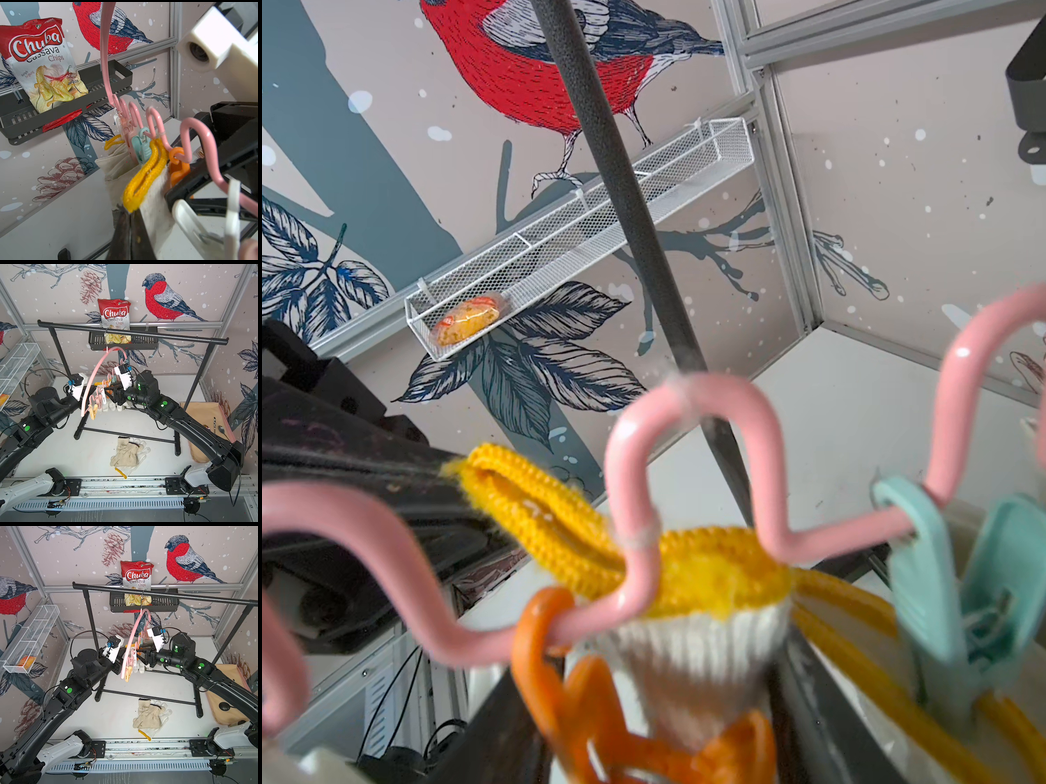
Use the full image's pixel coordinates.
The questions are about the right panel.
1. Horizontal alignment with the orange peg near (596, 719) requires moving which way, left or right? Tell me briefly.
I'd say left.
